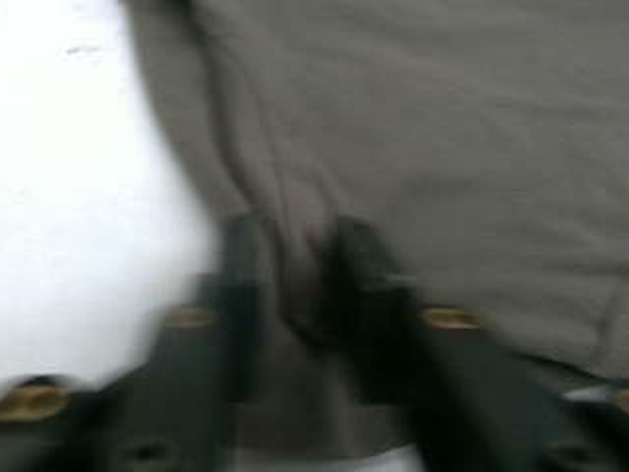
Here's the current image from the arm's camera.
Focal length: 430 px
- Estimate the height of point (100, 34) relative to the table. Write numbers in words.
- Zero millimetres.
